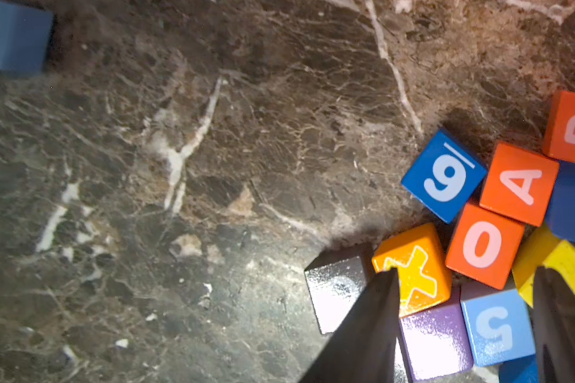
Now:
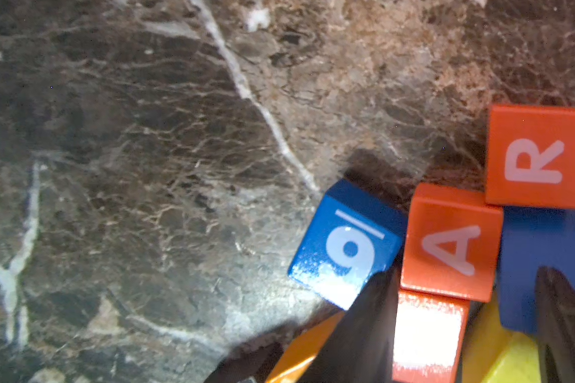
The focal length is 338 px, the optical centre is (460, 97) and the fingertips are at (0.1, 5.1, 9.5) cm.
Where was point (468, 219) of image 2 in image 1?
[534, 164]
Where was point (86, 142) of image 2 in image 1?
[260, 69]
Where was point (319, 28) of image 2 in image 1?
[444, 19]
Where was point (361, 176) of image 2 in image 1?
[455, 127]
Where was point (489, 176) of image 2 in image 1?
[553, 137]
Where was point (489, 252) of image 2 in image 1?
[545, 191]
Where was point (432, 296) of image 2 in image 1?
[500, 217]
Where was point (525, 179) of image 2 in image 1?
out of view
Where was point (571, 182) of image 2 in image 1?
out of view
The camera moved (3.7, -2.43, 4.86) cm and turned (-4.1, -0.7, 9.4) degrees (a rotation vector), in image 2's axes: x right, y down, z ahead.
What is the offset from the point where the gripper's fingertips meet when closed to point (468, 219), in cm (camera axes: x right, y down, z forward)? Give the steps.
Same point in image 1: (534, 164)
Lens distortion: small
Without the rotation = (534, 164) rotated by (4.1, 0.7, -9.4) degrees = (545, 126)
Shift in y = 126 − 219 = -93 px
Pixels from centre = 126 − 97 = 29 px
Depth = (focal length × move down − pixels from centre × move ahead) / shift = (338 × (-2.43) − 29 × 4.86) / (-93) = (-821.34 − 140.94) / (-93) = -962.28 / (-93) = 10.3 cm
Right of the camera ≈ 0.3 cm
Down from the camera ≈ 3.5 cm
From the fingertips = (right, down, depth) − fingertips = (0.3, 3.5, 10.3) − (0.1, 5.1, 9.5) = (0.2, -1.6, 0.8) cm
Between the fingers? maybe
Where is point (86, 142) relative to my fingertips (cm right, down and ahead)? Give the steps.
Same point in image 1: (260, 69)
Lens distortion: small
Without the rotation = (260, 69) rotated by (4.1, 0.7, -9.4) degrees = (261, 78)
Shift in x = 261 − 86 = 175 px
Pixels from centre = 261 − 460 = -199 px
Depth = (focal length × move right − pixels from centre × move ahead) / shift = (338 × 3.7 − (-199) × 4.86) / 175 = (1250.6 − (-967.14)) / 175 = 2217.74 / 175 = 12.7 cm
Right of the camera = (x − centre x) × depth / focal length = (86 − 460) × 12.7 / 338 = -14.1 cm
Down from the camera = (y − centre y) × depth / focal length = (142 − 97) × 12.7 / 338 = 1.7 cm
From the fingertips = (right, down, depth) − fingertips = (-14.1, 1.7, 12.7) − (0.1, 5.1, 9.5) = (-14.2, -3.4, 3.2) cm
Between the fingers? no
